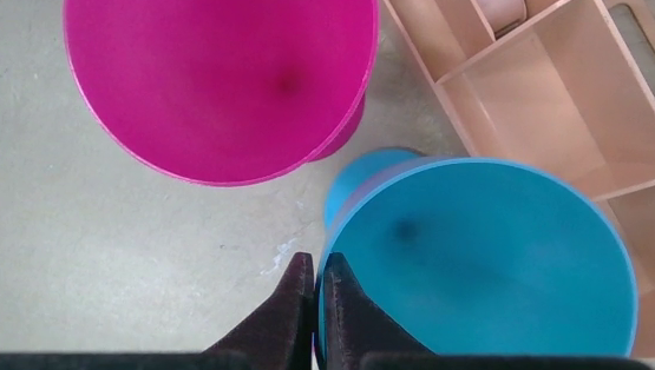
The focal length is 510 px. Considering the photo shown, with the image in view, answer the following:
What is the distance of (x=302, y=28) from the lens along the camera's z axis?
21.0 cm

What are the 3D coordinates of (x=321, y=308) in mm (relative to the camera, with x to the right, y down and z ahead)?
(-1, 26, 105)

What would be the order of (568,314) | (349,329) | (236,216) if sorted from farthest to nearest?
1. (236,216)
2. (568,314)
3. (349,329)

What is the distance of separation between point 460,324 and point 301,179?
152 mm

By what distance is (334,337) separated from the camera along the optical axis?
85 mm

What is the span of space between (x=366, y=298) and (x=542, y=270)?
0.077m

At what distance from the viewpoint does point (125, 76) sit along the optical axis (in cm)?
15.3

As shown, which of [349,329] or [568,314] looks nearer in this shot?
[349,329]

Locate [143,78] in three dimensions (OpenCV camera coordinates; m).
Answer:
(-0.058, -0.033, 0.162)

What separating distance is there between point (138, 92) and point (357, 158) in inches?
6.20

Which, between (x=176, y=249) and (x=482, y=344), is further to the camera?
(x=176, y=249)

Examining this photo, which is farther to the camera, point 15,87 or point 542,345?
point 15,87

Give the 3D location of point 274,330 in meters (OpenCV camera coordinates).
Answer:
(-0.009, 0.025, 0.087)

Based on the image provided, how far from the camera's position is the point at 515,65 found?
263 millimetres

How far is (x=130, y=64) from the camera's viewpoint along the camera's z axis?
15.6 centimetres

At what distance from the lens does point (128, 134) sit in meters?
0.139

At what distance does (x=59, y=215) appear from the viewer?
309mm

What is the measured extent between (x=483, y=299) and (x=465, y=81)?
134 mm

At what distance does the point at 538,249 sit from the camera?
155mm

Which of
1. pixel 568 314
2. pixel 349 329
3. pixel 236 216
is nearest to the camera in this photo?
pixel 349 329

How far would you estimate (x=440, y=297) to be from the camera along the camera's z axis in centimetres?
17.3

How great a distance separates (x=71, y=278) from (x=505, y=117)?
0.885 feet

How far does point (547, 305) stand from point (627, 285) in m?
0.027
